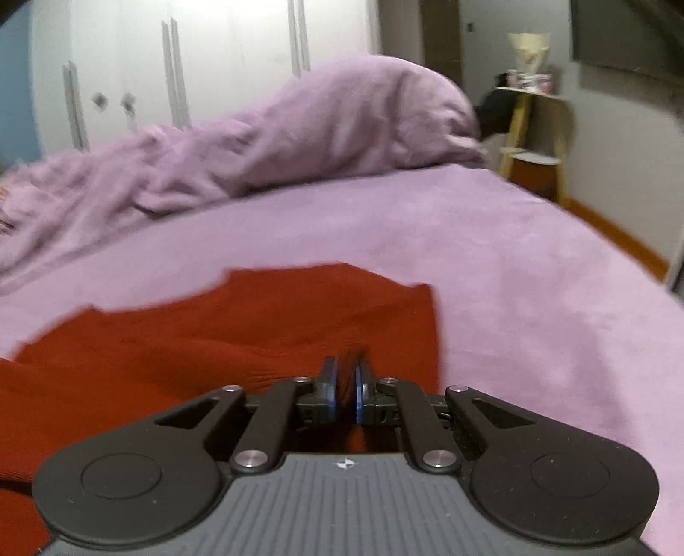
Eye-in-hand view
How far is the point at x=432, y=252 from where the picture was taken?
approx. 31.6 cm
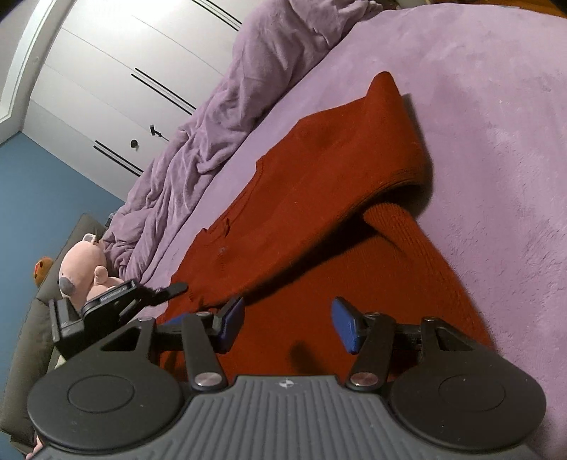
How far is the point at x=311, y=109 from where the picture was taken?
approx. 40.5 cm
